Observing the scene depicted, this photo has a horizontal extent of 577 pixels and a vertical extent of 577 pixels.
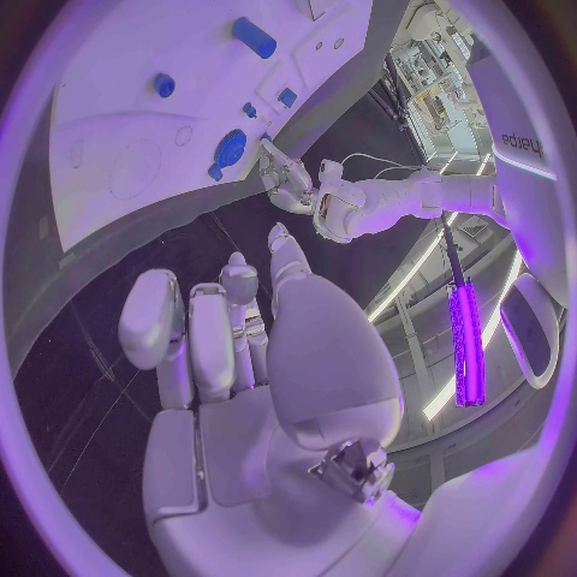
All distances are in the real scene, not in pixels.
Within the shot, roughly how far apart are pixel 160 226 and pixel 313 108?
42.3 centimetres

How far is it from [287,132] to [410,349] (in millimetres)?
2726

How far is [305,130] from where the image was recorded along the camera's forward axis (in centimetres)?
42.6

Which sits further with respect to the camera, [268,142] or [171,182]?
[268,142]

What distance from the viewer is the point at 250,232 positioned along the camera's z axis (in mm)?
892

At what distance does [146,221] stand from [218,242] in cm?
62.1

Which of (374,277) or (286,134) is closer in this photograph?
(286,134)

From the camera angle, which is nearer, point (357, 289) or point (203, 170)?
point (203, 170)

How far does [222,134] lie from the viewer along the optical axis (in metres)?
0.190

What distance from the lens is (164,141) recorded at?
0.117 metres

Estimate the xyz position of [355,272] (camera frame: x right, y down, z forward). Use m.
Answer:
(0.555, -0.100, 1.170)

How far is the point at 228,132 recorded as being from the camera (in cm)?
19.8

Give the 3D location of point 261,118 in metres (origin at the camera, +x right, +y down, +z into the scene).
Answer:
(-0.038, -0.242, 0.225)

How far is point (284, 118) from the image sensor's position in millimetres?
277

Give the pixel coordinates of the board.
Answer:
(143,134)

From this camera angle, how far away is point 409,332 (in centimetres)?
208.2

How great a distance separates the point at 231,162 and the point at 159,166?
130mm

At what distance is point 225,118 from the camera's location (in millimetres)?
166
